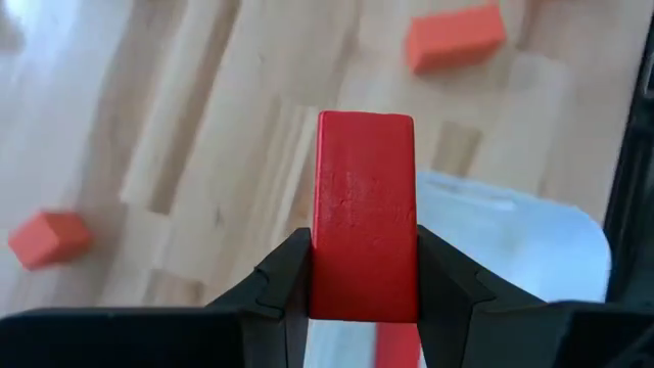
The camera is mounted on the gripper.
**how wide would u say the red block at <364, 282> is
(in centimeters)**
Roughly 2.8cm.

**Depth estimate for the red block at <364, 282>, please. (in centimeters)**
Roughly 8.7cm.

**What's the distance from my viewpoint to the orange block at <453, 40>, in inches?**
Depth: 8.9in.

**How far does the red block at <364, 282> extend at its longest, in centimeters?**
I'd guess 5.8cm.

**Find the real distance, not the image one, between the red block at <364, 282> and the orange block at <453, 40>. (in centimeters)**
About 20.3cm, straight-line.

